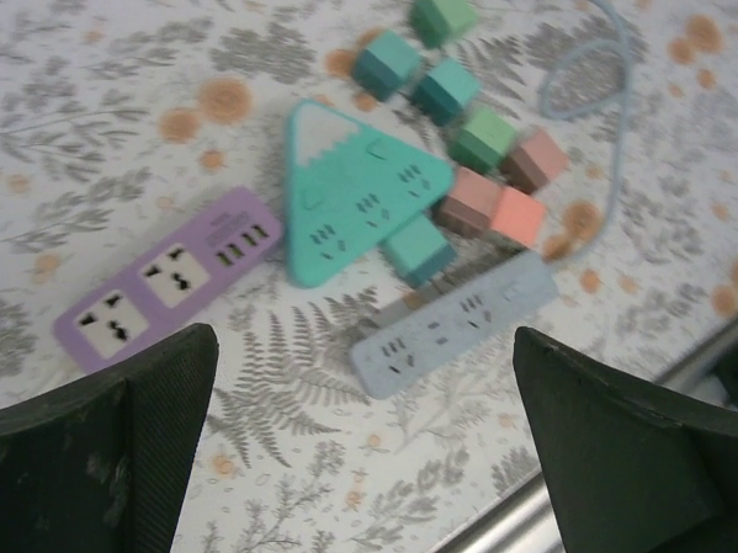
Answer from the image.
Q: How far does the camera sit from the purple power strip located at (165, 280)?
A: 12.6 inches
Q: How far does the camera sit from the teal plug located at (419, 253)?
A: 14.5 inches
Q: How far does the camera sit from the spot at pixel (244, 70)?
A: 15.5 inches
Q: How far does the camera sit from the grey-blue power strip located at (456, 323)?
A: 14.2 inches
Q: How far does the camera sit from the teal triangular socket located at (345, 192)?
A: 13.9 inches
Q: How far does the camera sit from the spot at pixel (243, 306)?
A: 14.0 inches
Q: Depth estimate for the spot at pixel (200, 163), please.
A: 14.6 inches
